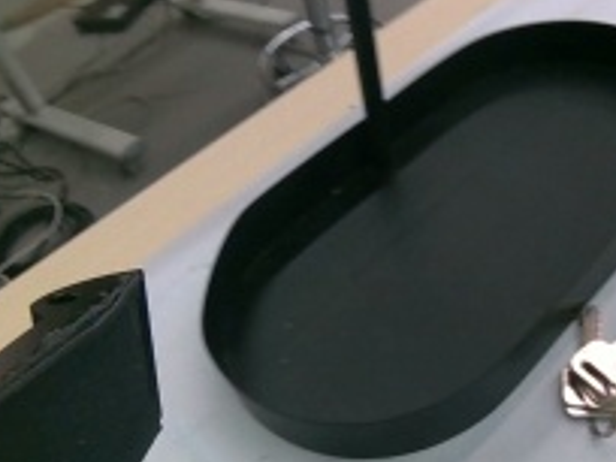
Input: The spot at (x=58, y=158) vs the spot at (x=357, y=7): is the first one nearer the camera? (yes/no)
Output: No
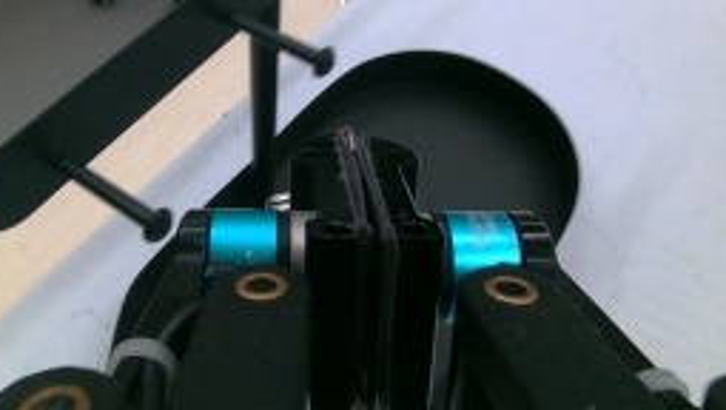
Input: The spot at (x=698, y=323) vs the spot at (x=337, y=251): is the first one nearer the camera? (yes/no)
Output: No
